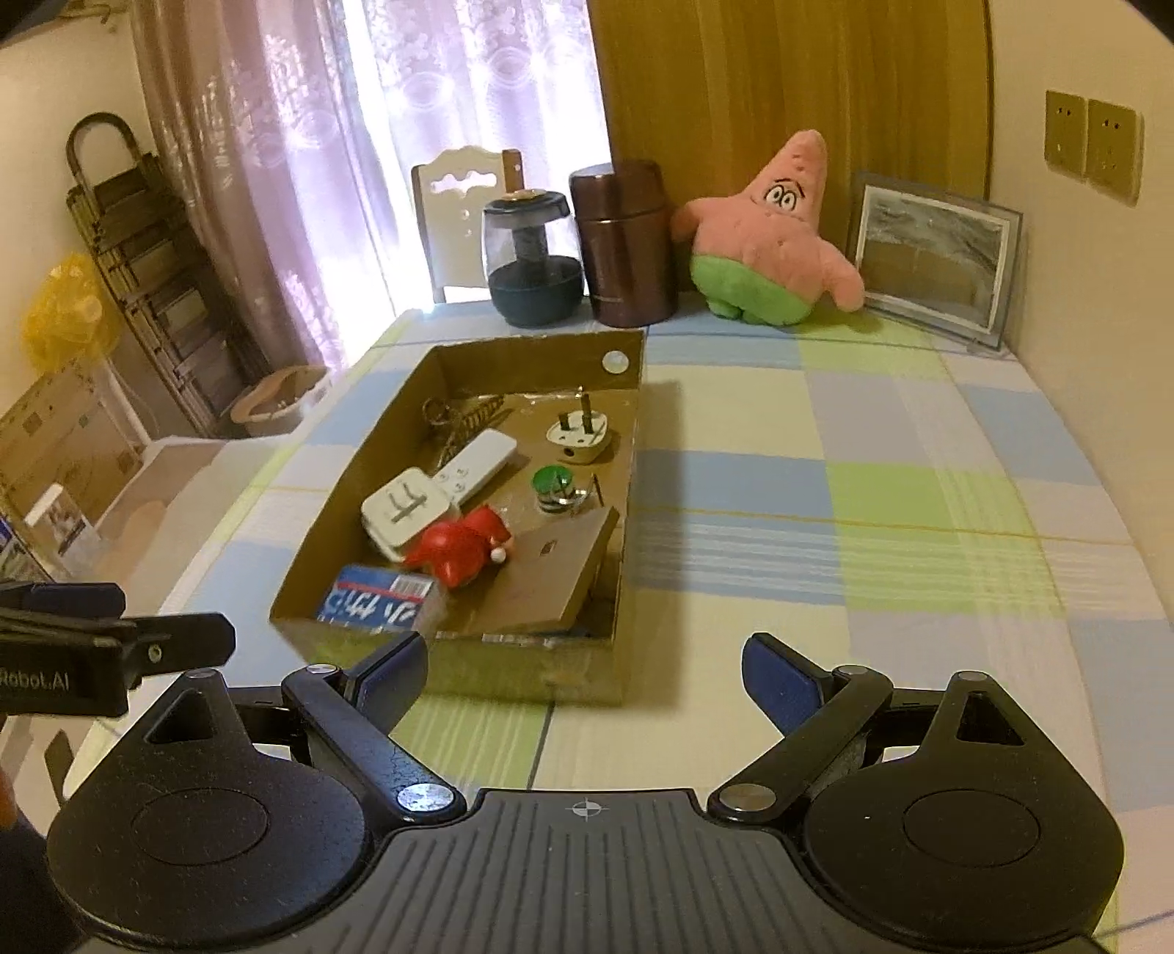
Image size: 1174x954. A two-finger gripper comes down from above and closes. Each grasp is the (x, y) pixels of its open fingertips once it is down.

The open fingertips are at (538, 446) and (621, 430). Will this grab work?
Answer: Yes

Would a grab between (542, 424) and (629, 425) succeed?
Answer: Yes

